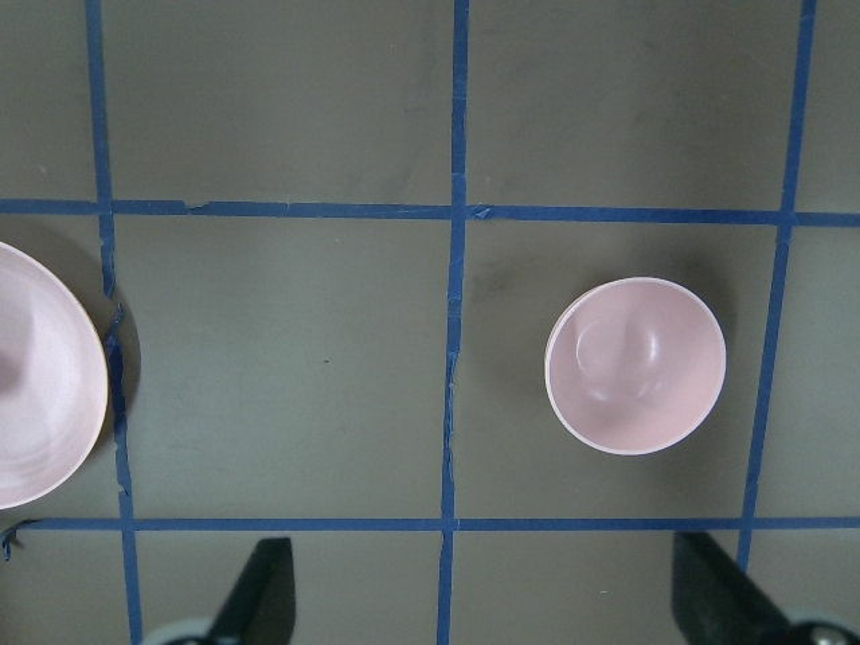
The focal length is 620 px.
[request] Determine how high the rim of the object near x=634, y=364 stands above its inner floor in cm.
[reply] 4.8
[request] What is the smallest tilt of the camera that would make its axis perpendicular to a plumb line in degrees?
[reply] 79
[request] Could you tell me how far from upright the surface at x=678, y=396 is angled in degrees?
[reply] 27
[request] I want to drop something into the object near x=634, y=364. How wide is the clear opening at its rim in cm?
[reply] 11.1
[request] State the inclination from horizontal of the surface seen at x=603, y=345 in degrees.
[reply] 1
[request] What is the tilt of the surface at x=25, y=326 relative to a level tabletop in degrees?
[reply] 2
